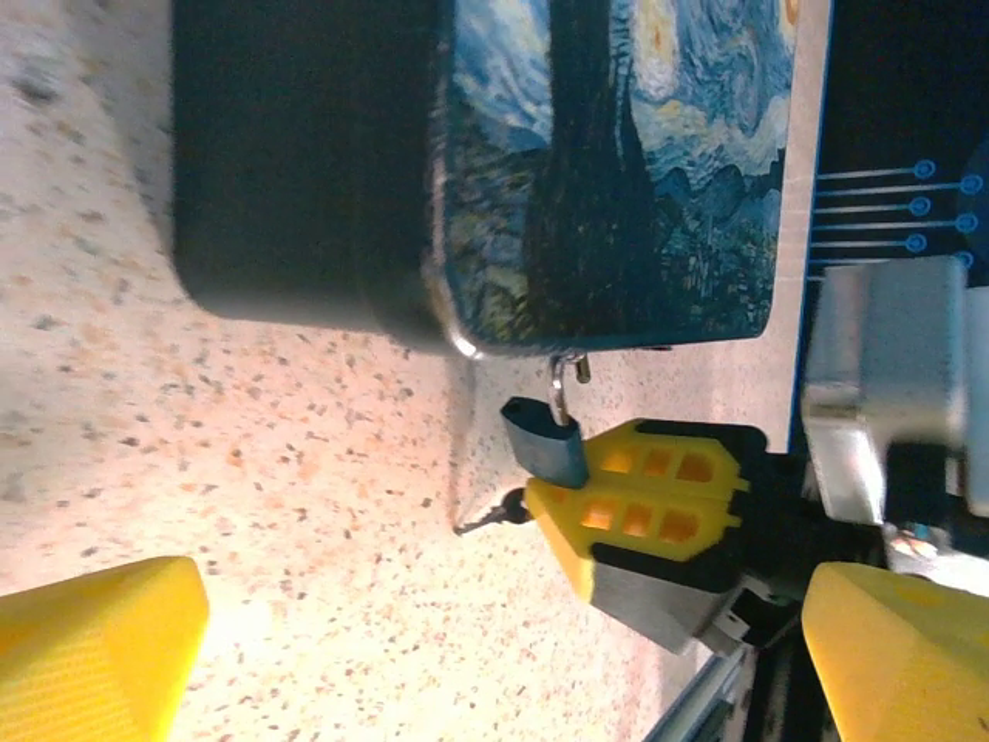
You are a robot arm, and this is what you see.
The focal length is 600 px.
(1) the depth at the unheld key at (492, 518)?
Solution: 0.216 m.
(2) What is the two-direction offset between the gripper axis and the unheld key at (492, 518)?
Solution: The gripper should go 0.004 m to the left and 0.073 m down.
